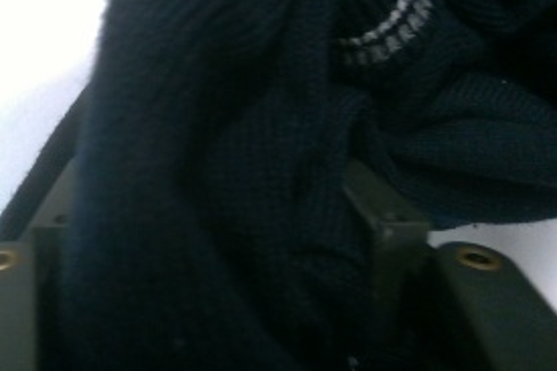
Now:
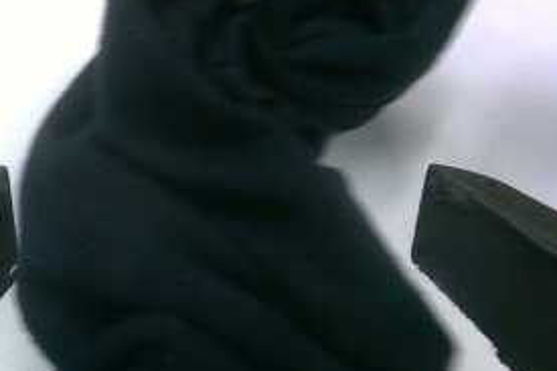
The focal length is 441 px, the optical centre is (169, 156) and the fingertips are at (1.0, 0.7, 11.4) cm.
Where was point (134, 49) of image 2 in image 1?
[152, 242]
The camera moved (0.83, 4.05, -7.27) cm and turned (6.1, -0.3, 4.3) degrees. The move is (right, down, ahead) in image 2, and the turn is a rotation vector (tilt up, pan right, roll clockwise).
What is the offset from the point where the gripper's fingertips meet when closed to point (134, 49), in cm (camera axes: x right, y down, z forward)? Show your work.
Match in image 1: (152, 242)
Lens distortion: small
With the camera's turn undone = (152, 242) rotated by (-6.1, 0.3, -4.3) degrees = (162, 293)
Disparity in y = 293 − 49 = 244 px
Pixels from centre = 293 − 156 = 137 px
Depth = (focal length × move down − pixels from centre × move ahead) ÷ disparity = (441 × 4.05 − 137 × (-7.27)) ÷ 244 = (1786.05 − (-995.99)) ÷ 244 = 2782.04 ÷ 244 = 11.4 cm
Right of the camera = (x − centre x) × depth ÷ focal length = (134 − 169) × 11.4 ÷ 441 = -0.9 cm
Down from the camera = (y − centre y) × depth ÷ focal length = (49 − 156) × 11.4 ÷ 441 = -2.8 cm
From the fingertips = (right, down, depth) − fingertips = (-0.9, -2.8, 11.4) − (1.0, 0.7, 11.4) = (-1.9, -3.5, 0.0) cm
Would closing now pinch that exact spot? no
